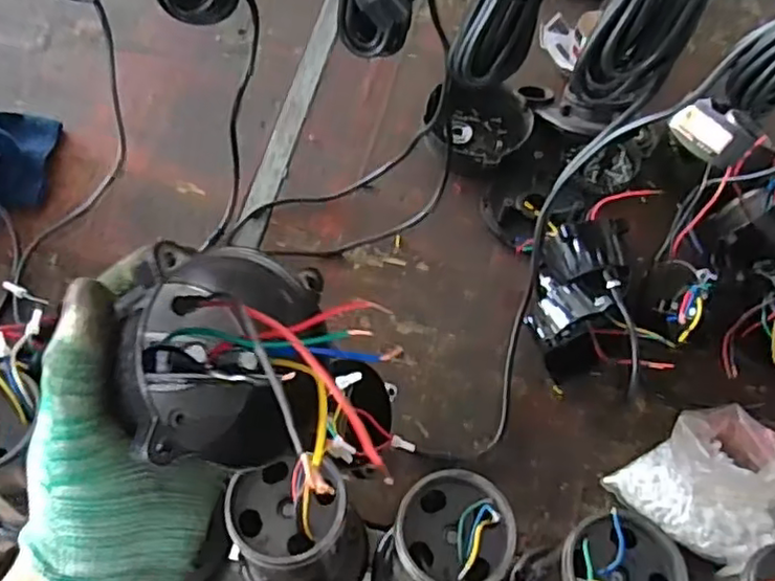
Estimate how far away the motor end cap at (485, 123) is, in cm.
91.6
